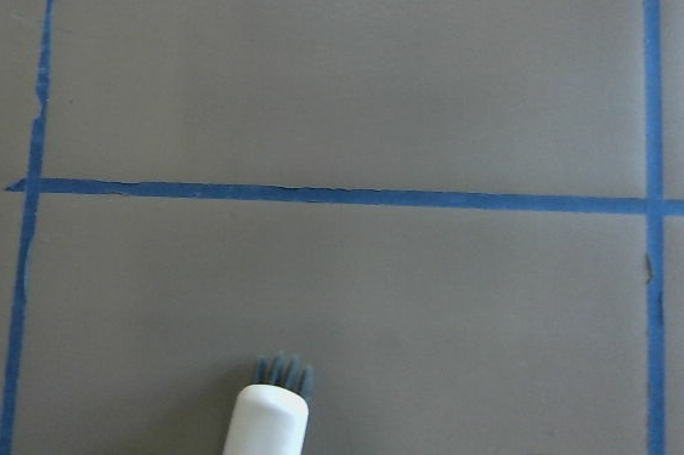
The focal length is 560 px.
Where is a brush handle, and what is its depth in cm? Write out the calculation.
Pixel: (269, 419)
Edge pixels: (231, 419), (306, 419)
Size in pixels = 306 − 231 = 75 px
True size ≈ 4.1 cm
Distance from the camera = focal length × true size ÷ size in pixels = 560 × 4.1 ÷ 75 = 30.6 cm
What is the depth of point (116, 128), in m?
0.380
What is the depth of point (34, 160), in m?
0.382
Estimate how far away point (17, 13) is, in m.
0.395
